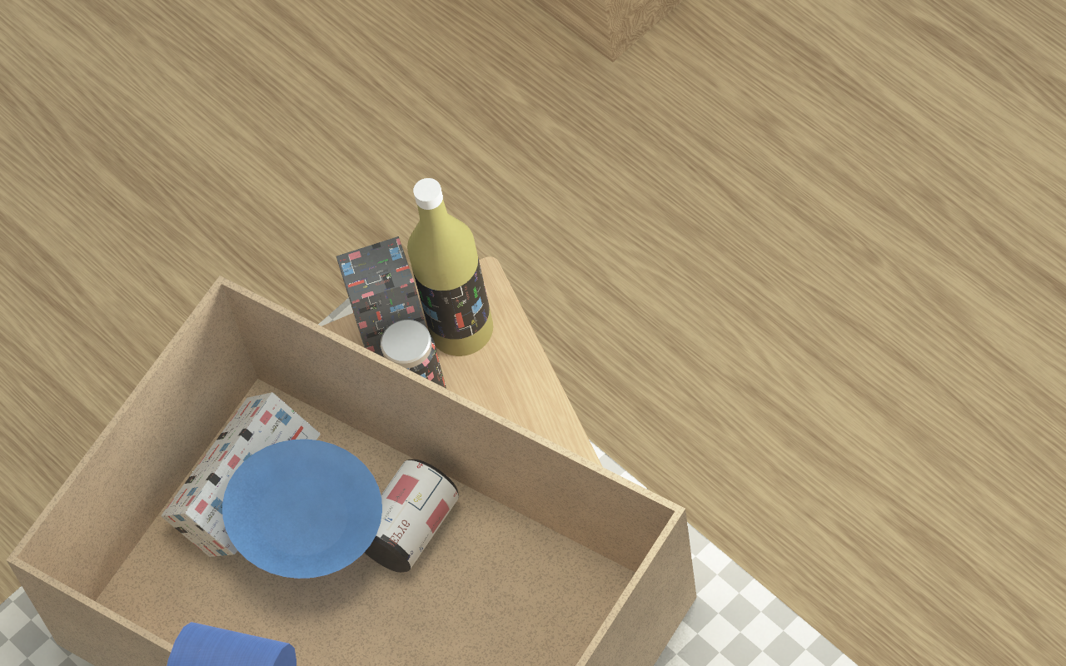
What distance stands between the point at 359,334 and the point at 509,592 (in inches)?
15.35

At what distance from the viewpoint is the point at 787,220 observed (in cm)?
425.8

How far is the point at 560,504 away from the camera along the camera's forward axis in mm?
3140

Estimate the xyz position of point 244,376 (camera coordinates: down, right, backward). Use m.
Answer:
(0.051, -0.336, -3.322)

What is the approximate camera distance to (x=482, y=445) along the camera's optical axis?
312.6 cm

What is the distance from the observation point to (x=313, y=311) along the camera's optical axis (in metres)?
4.26

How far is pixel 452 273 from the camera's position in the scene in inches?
125.59

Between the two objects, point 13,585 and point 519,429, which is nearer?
point 519,429

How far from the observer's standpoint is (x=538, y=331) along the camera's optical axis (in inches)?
165.55

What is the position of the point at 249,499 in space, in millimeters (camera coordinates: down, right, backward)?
(186, -316, -3180)

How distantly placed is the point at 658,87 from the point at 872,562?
34.22 inches

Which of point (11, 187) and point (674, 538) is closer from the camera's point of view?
point (674, 538)

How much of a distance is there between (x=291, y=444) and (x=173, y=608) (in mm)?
228

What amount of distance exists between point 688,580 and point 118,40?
1.83 metres

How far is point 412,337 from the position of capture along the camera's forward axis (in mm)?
3211

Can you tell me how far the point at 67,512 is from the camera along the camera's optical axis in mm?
3080
